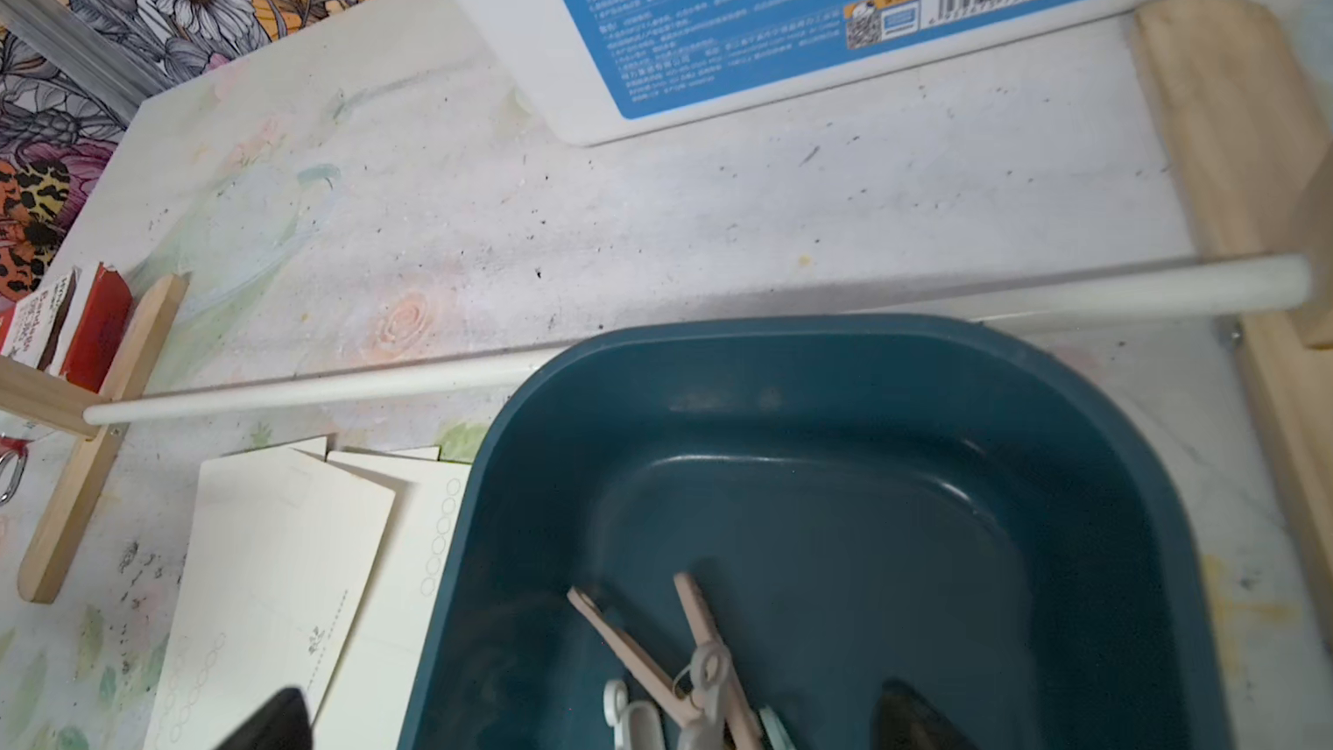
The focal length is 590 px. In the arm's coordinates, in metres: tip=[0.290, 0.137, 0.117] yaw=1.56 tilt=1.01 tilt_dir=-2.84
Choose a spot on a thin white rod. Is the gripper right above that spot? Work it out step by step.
Thin white rod: pixel (1264, 283)
Spot straight below the gripper: (732, 706)
Gap right in the image ~ 0.148 m
Gap up in the image ~ 0.093 m
Image right, in the arm's axes = (cos(yaw), sin(yaw)) = (cos(1.56), sin(1.56)) = (0.011, 1.000)
Image up, in the arm's axes = (-sin(yaw), cos(yaw)) = (-1.000, 0.011)
Move = gap right * image right + gap up * image up = 0.148 * (0.011, 1.000) + 0.093 * (-1.000, 0.011) = (-0.091, 0.149) m
Goal = tip + move = (0.290, 0.137) + (-0.091, 0.149) = (0.199, 0.286) m
Length of the move = sqrt((-0.091)**2 + 0.149**2) = 0.175 m
Lined up (within 0.02 m)? 0.175 >= 0.02, so no
